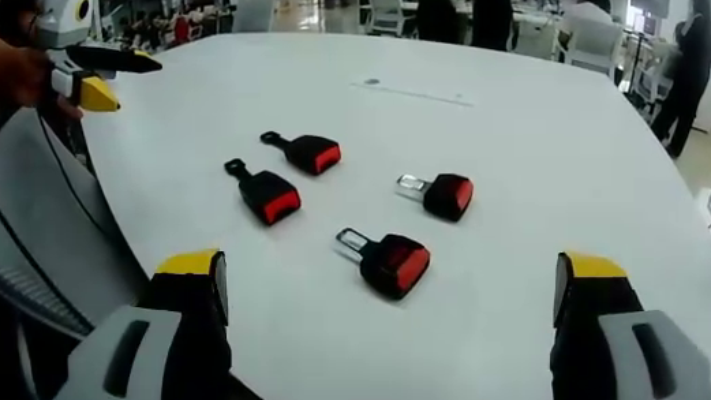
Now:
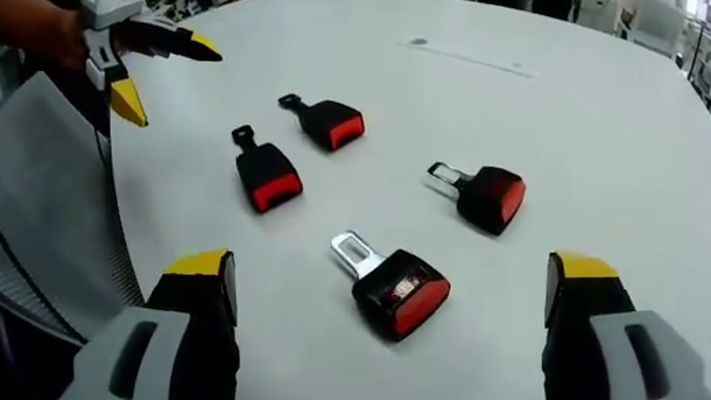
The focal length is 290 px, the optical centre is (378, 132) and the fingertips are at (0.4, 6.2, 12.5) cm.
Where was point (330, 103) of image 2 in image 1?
[309, 136]
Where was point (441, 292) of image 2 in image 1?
[425, 260]
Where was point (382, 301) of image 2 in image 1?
[386, 267]
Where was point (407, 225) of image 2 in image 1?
[388, 222]
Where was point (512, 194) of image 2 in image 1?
[463, 190]
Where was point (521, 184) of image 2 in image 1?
[470, 183]
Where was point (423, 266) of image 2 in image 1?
[408, 241]
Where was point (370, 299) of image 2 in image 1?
[377, 268]
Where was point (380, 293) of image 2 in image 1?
[382, 263]
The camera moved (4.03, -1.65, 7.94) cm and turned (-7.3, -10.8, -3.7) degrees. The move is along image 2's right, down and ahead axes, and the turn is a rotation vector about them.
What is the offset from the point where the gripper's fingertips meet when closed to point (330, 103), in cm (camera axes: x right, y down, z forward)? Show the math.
In image 1: (309, 136)
Lens distortion: small
Without the rotation = (309, 136) rotated by (7.3, 10.8, 3.7) degrees = (366, 97)
Disparity in x = 366 − 330 = 36 px
Pixels from centre = 366 − 378 = -12 px
Depth = (focal length × move right − pixels from centre × move ahead) / disparity = (290 × 4.03 − (-12) × 7.94) / 36 = (1168.7 − (-95.28)) / 36 = 1263.98 / 36 = 35.1 cm
Right of the camera = (x − centre x) × depth / focal length = (330 − 378) × 35.1 / 290 = -5.8 cm
Down from the camera = (y − centre y) × depth / focal length = (103 − 132) × 35.1 / 290 = -3.5 cm
From the fingertips = (right, down, depth) − fingertips = (-5.8, -3.5, 35.1) − (0.4, 6.2, 12.5) = (-6.2, -9.7, 22.6) cm
Between the fingers? no
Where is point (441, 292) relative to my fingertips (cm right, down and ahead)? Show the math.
In image 1: (425, 260)
Lens distortion: too large to triangulate
Estimated depth ≈ 16.1 cm
Right of the camera ≈ 4.0 cm
Down from the camera ≈ 10.3 cm
From the fingertips = (right, down, depth) − fingertips = (4.0, 10.3, 16.1) − (0.4, 6.2, 12.5) = (3.6, 4.1, 3.6) cm
Between the fingers? no
